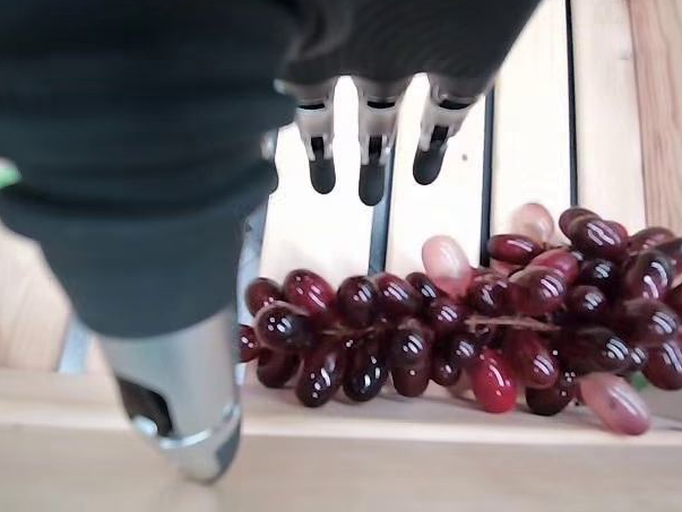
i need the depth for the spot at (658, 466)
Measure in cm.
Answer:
Approximately 11.5 cm.
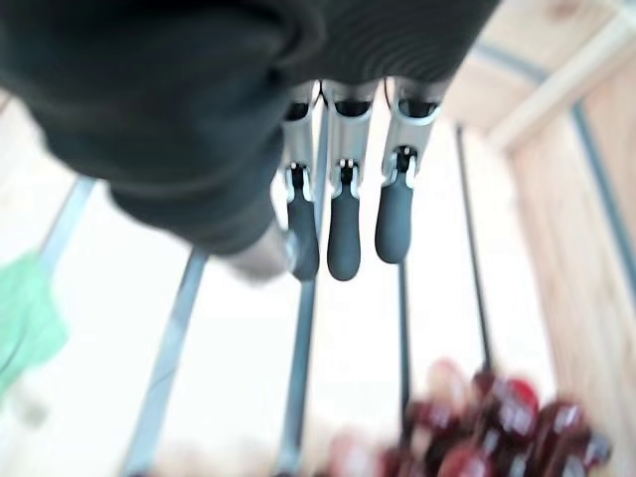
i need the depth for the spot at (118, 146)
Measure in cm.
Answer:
Approximately 4.9 cm.
